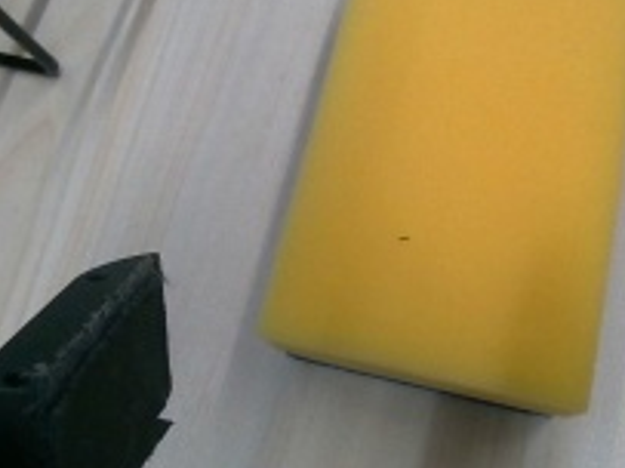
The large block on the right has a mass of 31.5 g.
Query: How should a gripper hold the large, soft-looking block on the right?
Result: Grip its long sides gently.
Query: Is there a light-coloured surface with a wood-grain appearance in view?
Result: Yes, a light-coloured surface with a wood-grain appearance is visible.
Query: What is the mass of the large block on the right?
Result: The mass of the large block on the right is 31.5 g.
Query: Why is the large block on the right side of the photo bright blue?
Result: The large block on the right is not blue; it is yellow.
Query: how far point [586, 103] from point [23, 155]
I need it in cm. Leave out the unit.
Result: 15.7
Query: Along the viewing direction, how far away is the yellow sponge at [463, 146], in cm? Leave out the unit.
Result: 14.5
